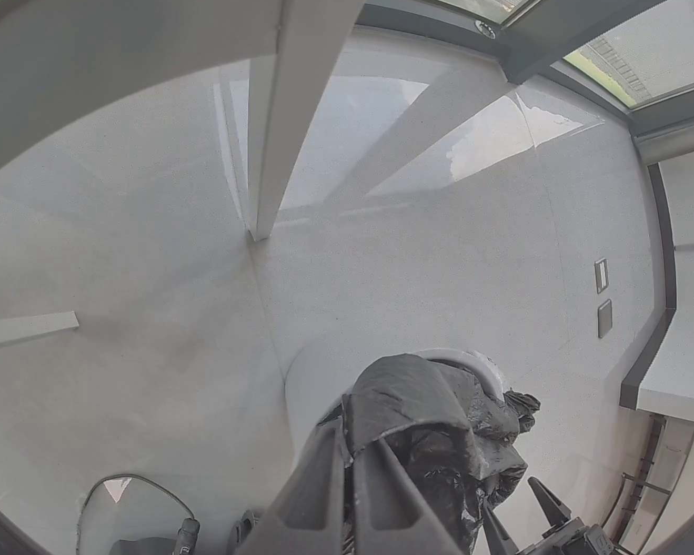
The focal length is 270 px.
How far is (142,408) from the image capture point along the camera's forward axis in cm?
33.7

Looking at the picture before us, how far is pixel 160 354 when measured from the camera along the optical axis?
0.353 meters

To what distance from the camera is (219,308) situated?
387 millimetres

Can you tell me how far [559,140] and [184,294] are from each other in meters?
1.183

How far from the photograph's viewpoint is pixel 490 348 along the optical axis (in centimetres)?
57.1

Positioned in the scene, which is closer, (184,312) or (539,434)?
(184,312)

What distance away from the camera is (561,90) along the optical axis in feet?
2.664

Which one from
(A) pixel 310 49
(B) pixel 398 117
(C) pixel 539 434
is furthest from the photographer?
(C) pixel 539 434

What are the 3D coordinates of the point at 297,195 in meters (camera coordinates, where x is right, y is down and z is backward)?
(-0.081, -0.135, -0.433)

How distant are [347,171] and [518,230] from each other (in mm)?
467

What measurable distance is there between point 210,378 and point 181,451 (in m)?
0.143

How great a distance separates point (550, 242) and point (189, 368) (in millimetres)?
921

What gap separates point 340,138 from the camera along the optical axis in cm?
46.4

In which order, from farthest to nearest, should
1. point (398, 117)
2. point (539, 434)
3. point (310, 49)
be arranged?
point (539, 434) > point (398, 117) > point (310, 49)

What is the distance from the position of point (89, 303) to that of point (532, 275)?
3.097 feet

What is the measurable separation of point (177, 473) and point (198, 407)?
0.444 ft

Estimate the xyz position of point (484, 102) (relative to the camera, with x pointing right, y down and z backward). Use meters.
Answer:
(0.374, -0.471, -0.612)

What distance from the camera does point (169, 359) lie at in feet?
1.174

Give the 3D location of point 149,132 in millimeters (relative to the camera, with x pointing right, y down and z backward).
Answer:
(-324, -241, -352)

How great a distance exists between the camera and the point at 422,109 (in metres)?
0.535

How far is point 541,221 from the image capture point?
0.666 m

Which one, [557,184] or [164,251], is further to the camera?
[557,184]

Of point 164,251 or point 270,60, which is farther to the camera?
point 164,251
